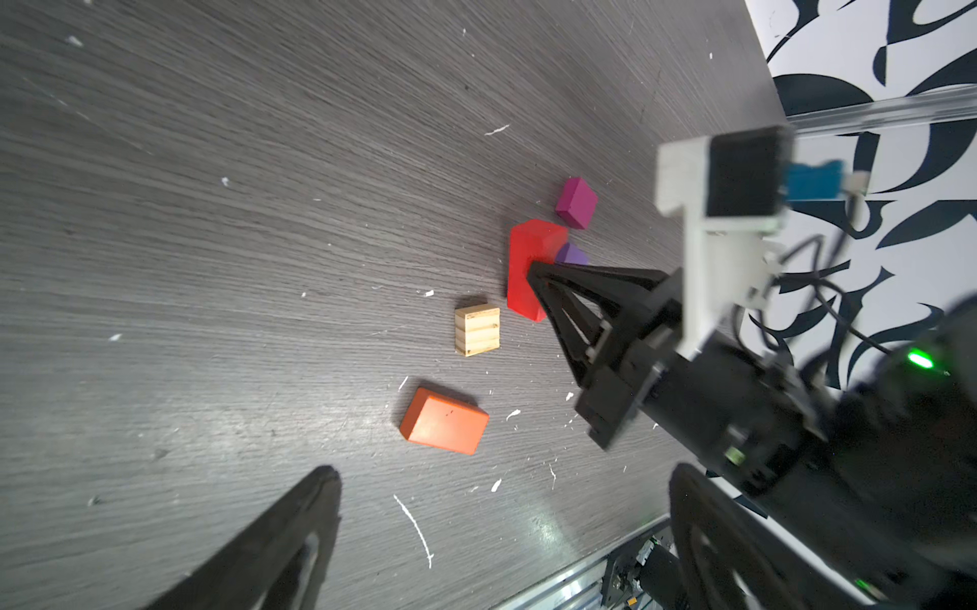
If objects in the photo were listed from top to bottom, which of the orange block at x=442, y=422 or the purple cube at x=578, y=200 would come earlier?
The purple cube.
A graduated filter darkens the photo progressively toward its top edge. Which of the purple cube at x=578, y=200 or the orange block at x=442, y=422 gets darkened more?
The purple cube.
